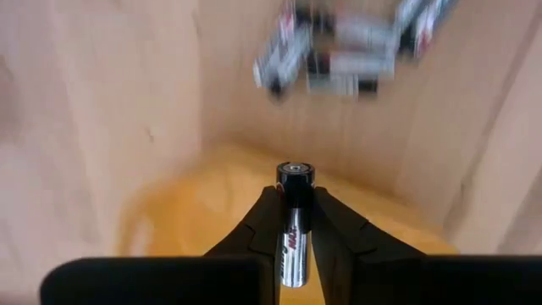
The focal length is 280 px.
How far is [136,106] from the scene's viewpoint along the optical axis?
185mm

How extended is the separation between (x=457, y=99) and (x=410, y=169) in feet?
0.175

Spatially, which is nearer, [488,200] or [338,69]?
[338,69]

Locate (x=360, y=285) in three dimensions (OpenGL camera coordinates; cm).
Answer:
(1.9, -2.9, -6.0)

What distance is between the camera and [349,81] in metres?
0.165

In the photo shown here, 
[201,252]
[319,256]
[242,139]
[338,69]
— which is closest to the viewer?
[319,256]

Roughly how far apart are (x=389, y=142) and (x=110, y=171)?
203mm

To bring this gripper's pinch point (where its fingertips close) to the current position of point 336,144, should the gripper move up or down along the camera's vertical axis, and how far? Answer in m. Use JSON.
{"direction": "up", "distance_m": 0.027}

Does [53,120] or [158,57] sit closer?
[158,57]

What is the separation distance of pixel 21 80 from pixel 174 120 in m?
0.104

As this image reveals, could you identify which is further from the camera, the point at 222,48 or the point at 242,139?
the point at 242,139

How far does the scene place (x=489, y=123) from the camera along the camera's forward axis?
6.90 inches

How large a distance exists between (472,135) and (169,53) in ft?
0.664

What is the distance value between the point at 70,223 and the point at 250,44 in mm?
207

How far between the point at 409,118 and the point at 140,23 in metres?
0.178

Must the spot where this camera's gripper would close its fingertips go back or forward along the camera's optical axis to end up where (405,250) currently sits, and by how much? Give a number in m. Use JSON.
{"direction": "back", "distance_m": 0.049}

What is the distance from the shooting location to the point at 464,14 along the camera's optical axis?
15.3cm

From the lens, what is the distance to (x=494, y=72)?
16.3 cm

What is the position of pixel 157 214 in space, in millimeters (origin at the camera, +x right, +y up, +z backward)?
(-92, -47, -218)

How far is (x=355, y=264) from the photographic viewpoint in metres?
0.062

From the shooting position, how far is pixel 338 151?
0.189m

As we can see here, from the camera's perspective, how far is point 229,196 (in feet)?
0.680

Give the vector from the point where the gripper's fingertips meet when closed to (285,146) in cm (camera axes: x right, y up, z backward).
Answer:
(-0.1, 2.5, -8.1)

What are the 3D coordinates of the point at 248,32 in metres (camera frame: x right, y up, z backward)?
(-0.015, 0.073, -0.163)

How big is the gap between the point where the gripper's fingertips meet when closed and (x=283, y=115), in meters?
0.085

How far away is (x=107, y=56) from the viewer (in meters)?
0.173

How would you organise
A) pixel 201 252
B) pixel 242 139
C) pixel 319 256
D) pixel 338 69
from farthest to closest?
1. pixel 201 252
2. pixel 242 139
3. pixel 338 69
4. pixel 319 256
